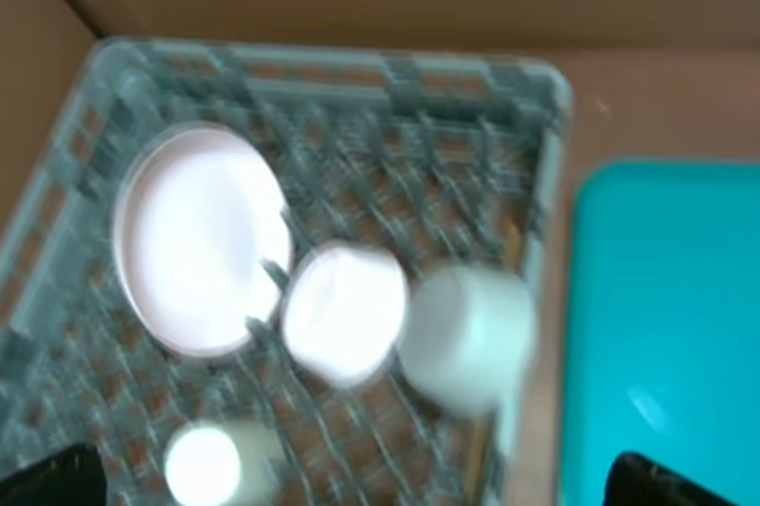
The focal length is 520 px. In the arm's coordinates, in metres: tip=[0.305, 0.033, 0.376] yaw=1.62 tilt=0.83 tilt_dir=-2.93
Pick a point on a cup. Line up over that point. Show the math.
Cup: pixel (468, 344)
Spot straight below the gripper: (430, 483)
Offset right in the image ≈ 0.033 m
Offset up in the image ≈ 0.087 m
Image right, in the arm's axes = (cos(yaw), sin(yaw)) = (cos(1.62), sin(1.62)) = (-0.049, 0.999)
Image up, in the arm's axes = (-sin(yaw), cos(yaw)) = (-0.999, -0.049)
Move = offset right × image right + offset up × image up = 0.033 × (-0.049, 0.999) + 0.087 × (-0.999, -0.049) = (-0.089, 0.029) m
New position = tip + move = (0.305, 0.033) + (-0.089, 0.029) = (0.216, 0.062) m
Distance to move = √((-0.089)² + 0.029²) = 0.094 m
Lined up already (within 0.02 m)? 0.094 ≥ 0.02, so no
